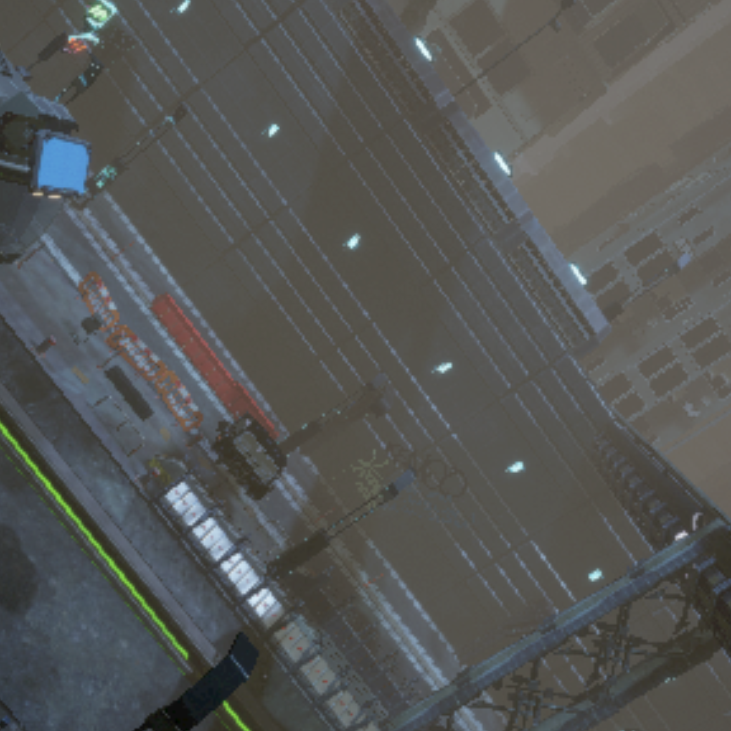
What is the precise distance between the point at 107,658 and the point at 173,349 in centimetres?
1429

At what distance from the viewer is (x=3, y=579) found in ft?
54.8

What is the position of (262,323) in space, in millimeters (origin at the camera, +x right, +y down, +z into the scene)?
(-4481, -1779, 35624)

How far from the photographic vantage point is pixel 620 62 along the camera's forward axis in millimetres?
57106

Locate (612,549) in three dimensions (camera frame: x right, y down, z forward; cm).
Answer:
(1100, 822, 3567)

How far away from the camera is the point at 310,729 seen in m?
22.0

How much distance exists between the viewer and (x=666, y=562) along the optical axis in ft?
72.6

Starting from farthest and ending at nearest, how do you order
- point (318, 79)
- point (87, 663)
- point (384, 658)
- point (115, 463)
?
point (318, 79) → point (384, 658) → point (115, 463) → point (87, 663)

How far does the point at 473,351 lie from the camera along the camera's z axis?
3484cm

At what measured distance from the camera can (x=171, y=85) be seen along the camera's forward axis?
34.2 m

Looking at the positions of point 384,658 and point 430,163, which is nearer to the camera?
point 384,658

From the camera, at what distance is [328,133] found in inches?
1338

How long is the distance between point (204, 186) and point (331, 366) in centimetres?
931

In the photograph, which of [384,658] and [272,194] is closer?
[384,658]

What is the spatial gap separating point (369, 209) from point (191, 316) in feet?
28.6

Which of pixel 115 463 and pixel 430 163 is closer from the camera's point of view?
pixel 115 463

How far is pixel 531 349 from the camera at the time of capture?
34.6 meters

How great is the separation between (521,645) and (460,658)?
14213 millimetres

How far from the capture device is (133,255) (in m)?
32.9

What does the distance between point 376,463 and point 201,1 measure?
20.6 m

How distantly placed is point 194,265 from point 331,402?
27.5ft

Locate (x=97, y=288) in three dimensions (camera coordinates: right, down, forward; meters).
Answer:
(-8.35, -2.38, 25.58)

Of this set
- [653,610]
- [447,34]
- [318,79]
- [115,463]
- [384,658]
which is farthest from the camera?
[447,34]
